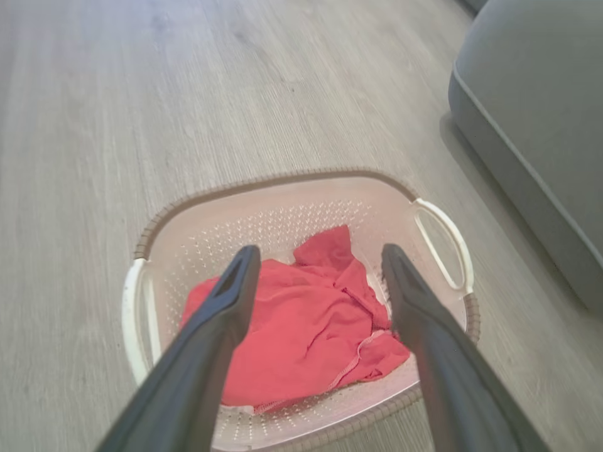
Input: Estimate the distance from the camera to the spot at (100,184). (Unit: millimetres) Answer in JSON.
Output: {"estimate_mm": 483}
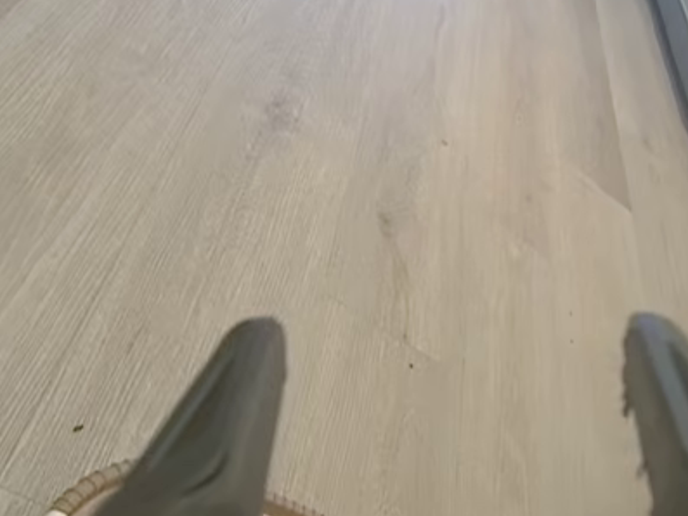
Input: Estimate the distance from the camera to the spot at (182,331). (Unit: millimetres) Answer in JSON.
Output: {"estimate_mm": 744}
